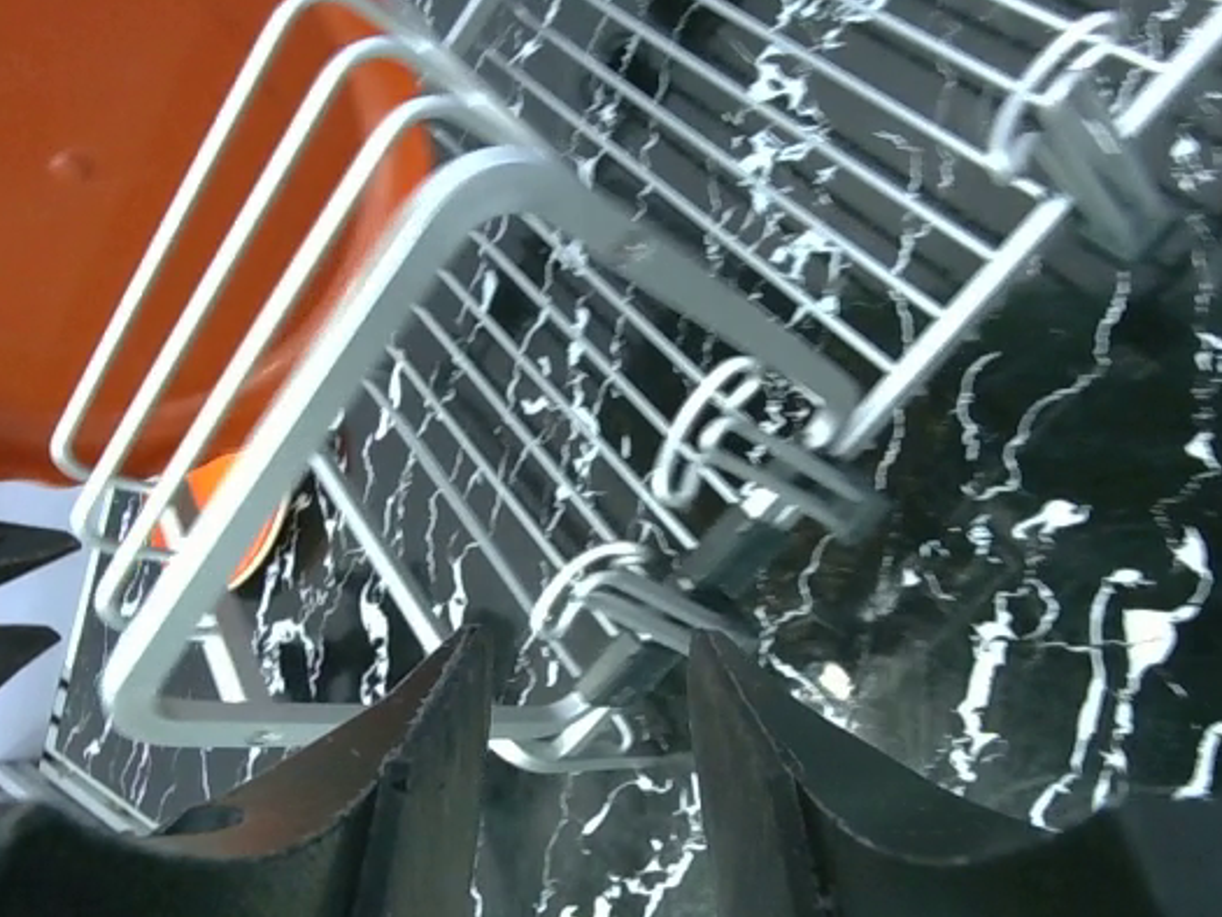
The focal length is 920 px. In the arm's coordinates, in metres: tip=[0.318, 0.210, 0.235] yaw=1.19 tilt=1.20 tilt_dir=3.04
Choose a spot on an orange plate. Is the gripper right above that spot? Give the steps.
Orange plate: at (33, 101)
Going straight down, the gripper lands at: (954, 702)
Error right in the picture ≈ -0.125 m
Error up in the picture ≈ 0.131 m
Picture right, in the arm's axes = (cos(yaw), sin(yaw)) = (cos(1.19), sin(1.19)) = (0.372, 0.928)
Picture up, in the arm's axes = (-sin(yaw), cos(yaw)) = (-0.928, 0.372)
Move = error right × picture right + error up × picture up = -0.125 × (0.372, 0.928) + 0.131 × (-0.928, 0.372) = (-0.168, -0.067) m
New position = tip + move = (0.318, 0.210) + (-0.168, -0.067) = (0.150, 0.143) m
Length of the move = √((-0.168)² + (-0.067)²) = 0.181 m
Lined up (within 0.02 m)? 0.181 ≥ 0.02, so no
